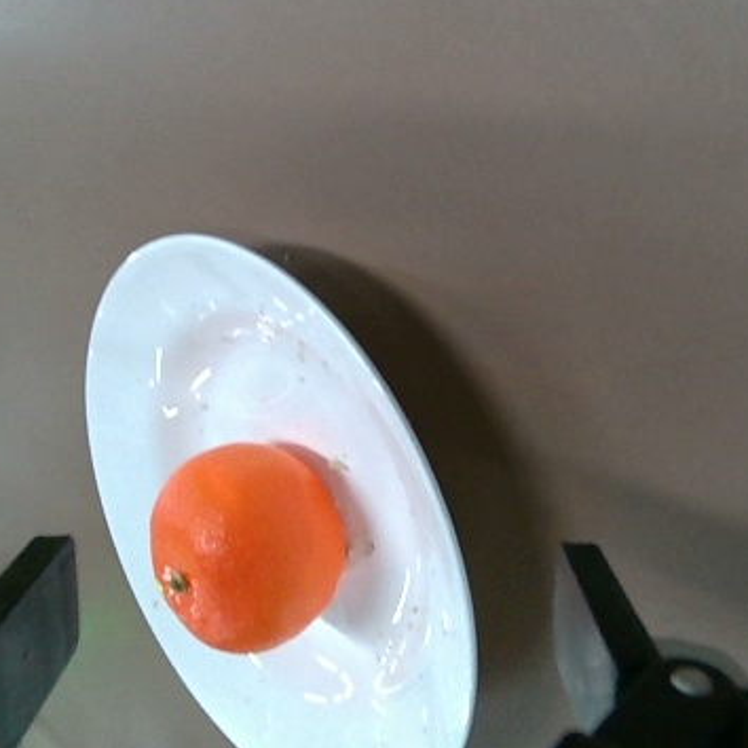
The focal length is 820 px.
Is the plate at [214, 353] left or right of the gripper, and by how much (meters)? -> Left 0.055 metres
Tell me the sideways offset of the orange at [248, 529] relative to the end effector. (in meters) -> Left 0.032 metres
How far to go forward till I'm level with the orange at [248, 529] (meters)? -> 0.107 metres
How far is it, along the gripper's heading, from the fingertips to the plate at [214, 353] (meters)? -> 0.176 metres
